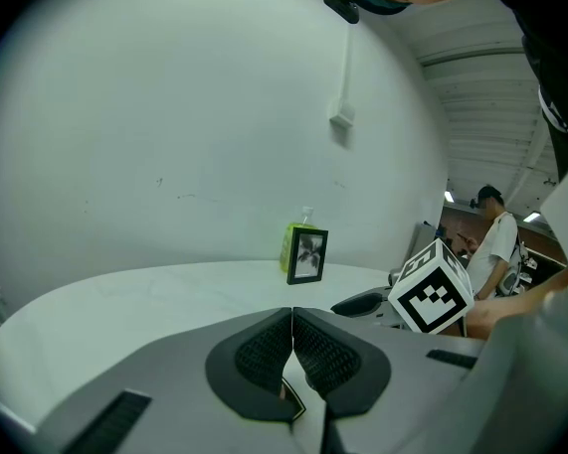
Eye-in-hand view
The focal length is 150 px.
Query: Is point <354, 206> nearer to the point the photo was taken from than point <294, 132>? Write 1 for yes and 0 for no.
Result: 0
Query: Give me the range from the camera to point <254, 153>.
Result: 16.6 in
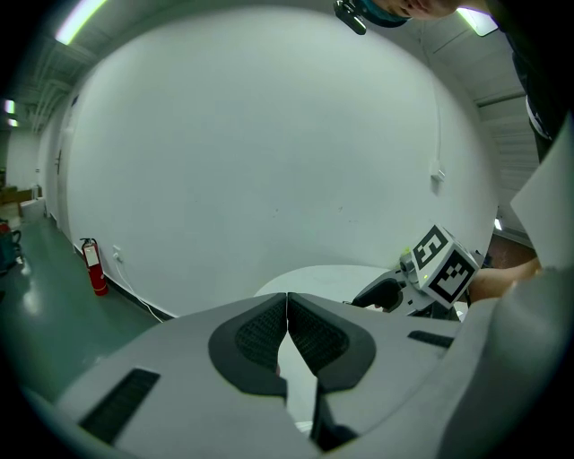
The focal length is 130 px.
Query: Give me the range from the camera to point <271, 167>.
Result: 18.8 in
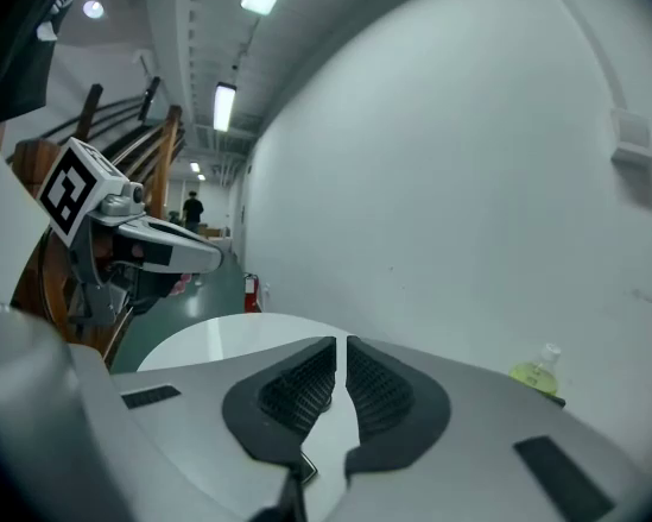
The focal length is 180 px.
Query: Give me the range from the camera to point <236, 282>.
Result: 106.4 in
